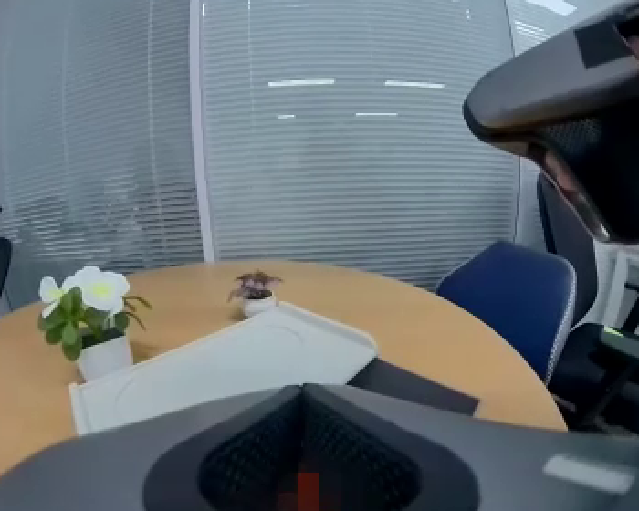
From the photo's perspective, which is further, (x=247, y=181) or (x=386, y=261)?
(x=386, y=261)

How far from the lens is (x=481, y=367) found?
1.049 feet

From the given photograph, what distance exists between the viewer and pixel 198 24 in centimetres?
65.9

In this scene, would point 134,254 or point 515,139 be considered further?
point 134,254

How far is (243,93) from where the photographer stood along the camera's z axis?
75.5cm

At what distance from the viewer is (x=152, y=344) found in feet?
1.233

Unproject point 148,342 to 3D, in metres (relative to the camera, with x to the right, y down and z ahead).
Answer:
(-0.268, 0.138, 0.379)

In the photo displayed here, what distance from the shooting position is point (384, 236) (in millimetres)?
904

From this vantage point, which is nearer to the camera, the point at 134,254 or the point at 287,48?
the point at 287,48

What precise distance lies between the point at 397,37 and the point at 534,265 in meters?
0.794

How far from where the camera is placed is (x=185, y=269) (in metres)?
0.775

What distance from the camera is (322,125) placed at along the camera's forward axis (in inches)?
31.57

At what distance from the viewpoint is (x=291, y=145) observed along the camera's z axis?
81.0cm

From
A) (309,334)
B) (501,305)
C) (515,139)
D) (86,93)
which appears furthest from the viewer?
(86,93)

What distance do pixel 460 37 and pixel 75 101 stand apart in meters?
1.364

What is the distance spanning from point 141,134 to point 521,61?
0.988 metres

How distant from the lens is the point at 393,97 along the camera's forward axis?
0.795m

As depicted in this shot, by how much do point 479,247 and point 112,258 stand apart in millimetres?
1336

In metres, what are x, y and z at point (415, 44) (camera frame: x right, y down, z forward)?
(0.322, -0.690, 0.752)

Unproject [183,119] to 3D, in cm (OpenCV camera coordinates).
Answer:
(-42.4, -43.1, 75.5)

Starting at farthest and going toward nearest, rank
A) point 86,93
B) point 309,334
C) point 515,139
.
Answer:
point 86,93
point 309,334
point 515,139

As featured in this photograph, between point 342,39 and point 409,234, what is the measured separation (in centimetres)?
67.4

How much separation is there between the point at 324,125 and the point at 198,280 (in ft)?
1.932
